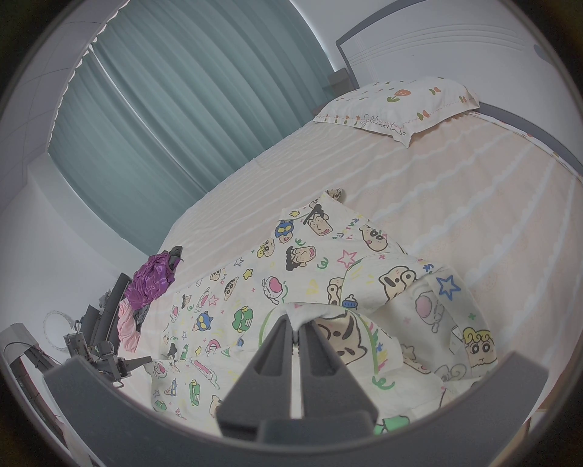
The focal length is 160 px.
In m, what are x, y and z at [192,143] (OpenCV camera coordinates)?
(-0.908, -0.826, 1.163)

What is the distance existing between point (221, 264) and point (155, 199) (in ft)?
5.763

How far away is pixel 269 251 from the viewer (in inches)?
11.95

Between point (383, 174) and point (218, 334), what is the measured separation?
1.445 ft

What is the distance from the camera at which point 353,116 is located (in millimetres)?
495

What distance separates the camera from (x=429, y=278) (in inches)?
5.31

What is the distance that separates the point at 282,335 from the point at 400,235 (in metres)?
0.206

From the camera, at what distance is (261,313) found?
231 millimetres

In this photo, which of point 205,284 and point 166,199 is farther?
point 166,199

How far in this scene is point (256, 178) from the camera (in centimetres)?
69.7

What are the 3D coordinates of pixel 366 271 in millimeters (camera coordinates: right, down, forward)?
(89, 45, 171)

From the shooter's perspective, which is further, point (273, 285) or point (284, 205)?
point (284, 205)

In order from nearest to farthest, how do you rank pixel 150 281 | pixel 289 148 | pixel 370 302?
pixel 370 302
pixel 150 281
pixel 289 148

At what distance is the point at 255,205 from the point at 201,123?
4.062 feet

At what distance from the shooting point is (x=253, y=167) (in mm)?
880

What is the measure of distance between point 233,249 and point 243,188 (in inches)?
16.28

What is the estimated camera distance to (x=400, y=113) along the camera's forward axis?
0.924 feet

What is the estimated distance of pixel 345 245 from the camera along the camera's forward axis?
0.213m

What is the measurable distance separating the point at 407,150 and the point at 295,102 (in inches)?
50.87

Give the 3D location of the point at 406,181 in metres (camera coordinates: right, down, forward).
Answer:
(0.209, -0.096, 0.239)

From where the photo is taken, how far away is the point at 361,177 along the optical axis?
1.020 ft

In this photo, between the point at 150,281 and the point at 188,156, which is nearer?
the point at 150,281

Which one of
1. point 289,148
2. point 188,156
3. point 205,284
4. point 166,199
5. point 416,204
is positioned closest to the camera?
point 416,204
